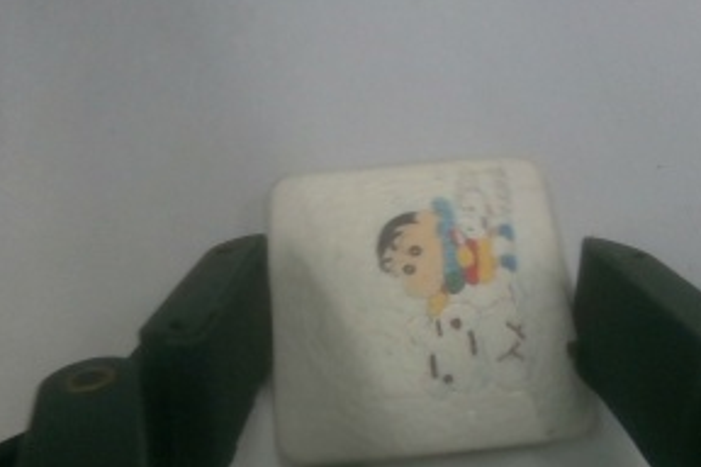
### What's the grasp width for the small white printed card at pixel (x=419, y=280)?
A) 50 mm
B) 86 mm
A

